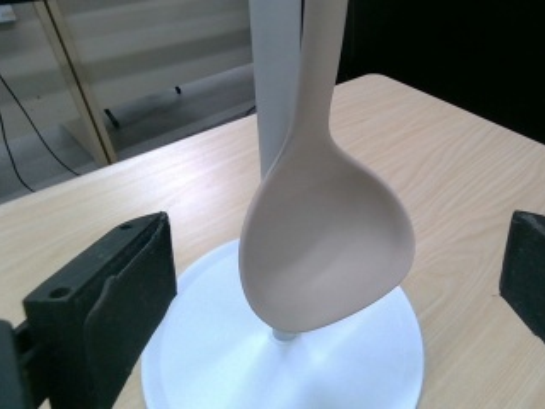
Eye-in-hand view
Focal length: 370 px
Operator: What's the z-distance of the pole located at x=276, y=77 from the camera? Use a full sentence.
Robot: From the lens, the pole located at x=276, y=77 is about 0.149 m away.
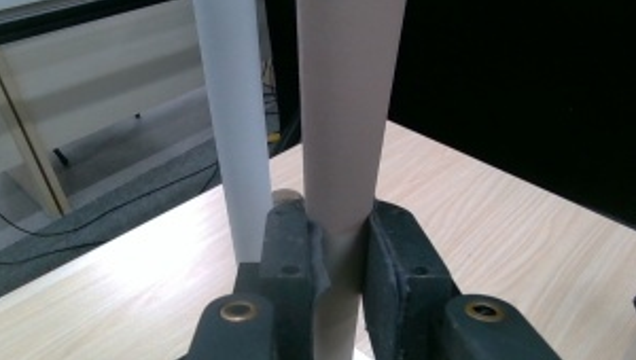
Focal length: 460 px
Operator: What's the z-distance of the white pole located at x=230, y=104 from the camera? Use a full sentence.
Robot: From the lens, the white pole located at x=230, y=104 is about 0.163 m away.
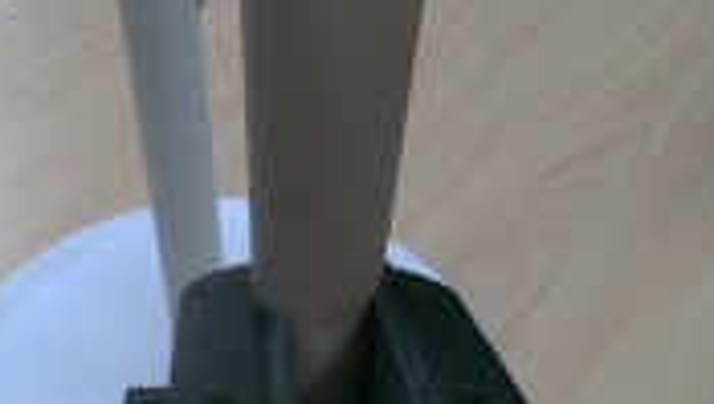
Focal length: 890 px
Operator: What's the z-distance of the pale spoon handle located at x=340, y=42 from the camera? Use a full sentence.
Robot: From the lens, the pale spoon handle located at x=340, y=42 is about 0.077 m away.
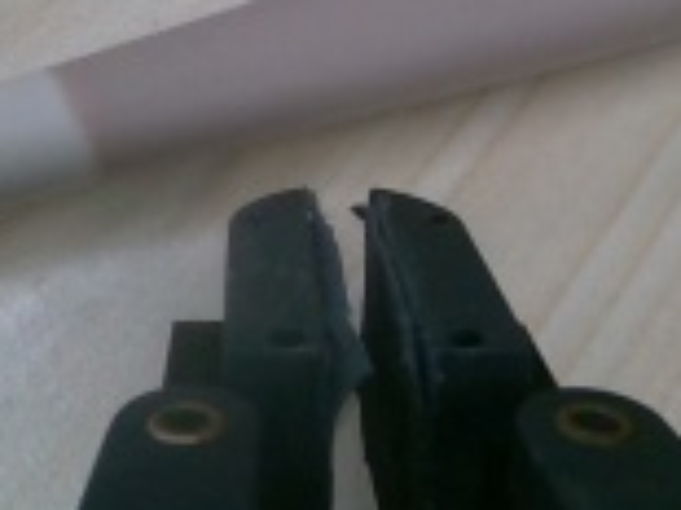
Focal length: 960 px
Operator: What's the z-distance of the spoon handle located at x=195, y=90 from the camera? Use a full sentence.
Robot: From the lens, the spoon handle located at x=195, y=90 is about 0.114 m away.
